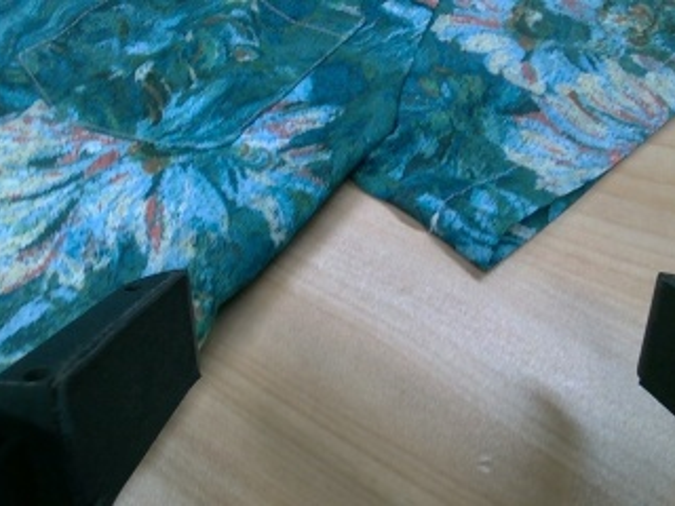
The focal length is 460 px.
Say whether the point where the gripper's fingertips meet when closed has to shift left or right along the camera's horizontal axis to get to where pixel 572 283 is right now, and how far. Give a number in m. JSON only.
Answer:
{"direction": "right", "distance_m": 0.048}

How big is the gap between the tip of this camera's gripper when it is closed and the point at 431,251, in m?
0.024

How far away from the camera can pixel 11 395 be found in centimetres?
5.5

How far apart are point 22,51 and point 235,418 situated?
0.166 meters

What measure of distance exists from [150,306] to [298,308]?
56 mm

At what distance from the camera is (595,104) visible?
155 mm

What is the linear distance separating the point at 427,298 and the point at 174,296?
7.0cm

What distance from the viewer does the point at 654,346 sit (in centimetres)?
7.7

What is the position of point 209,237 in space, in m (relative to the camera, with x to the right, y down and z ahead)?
(-0.033, -0.004, 0.122)

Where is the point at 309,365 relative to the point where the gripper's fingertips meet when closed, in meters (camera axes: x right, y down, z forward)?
(-0.025, 0.022, 0.007)

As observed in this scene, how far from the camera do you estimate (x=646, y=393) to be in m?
0.108

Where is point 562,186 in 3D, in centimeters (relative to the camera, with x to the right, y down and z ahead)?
(6.7, -2.0, 13.2)

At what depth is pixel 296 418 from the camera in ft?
0.368

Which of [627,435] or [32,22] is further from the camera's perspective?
[32,22]

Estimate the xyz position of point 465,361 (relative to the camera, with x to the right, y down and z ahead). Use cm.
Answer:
(3.3, 2.8, 11.6)

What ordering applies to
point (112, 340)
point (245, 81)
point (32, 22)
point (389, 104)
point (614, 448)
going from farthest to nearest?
point (32, 22), point (245, 81), point (389, 104), point (614, 448), point (112, 340)

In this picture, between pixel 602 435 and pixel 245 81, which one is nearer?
pixel 602 435

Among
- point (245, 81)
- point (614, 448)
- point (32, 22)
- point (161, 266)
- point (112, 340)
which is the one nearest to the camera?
point (112, 340)

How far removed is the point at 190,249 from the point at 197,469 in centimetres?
5.3

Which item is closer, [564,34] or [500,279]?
[500,279]

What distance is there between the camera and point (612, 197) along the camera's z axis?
0.137 metres

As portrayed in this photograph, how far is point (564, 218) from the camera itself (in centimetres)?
13.5

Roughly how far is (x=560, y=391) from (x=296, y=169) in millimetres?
93

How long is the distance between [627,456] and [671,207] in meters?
0.079

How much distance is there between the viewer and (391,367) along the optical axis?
0.117 m

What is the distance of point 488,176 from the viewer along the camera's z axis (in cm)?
14.0

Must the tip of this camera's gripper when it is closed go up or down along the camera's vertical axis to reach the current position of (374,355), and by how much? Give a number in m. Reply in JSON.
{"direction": "down", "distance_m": 0.020}
